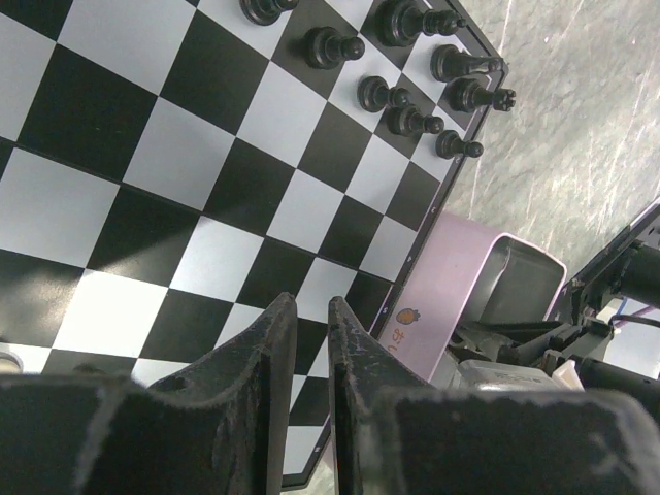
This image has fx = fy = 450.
Work out how far the black-and-white checkered board near column 203, row 175 is from the camera's viewpoint. (Unit: meters) No need to be exact.
Around 0.17 meters
Work out how far pixel column 516, row 326 is from the camera's viewpoint. (Unit: meters) No need to be exact.
Around 0.31 meters
Work out how far pixel column 390, row 113 is from the camera's viewpoint. (Unit: meters) No need to be exact.
Around 0.21 meters
Work out how far pixel column 377, row 133 is from the camera's viewpoint. (Unit: meters) No need to be exact.
Around 0.21 meters
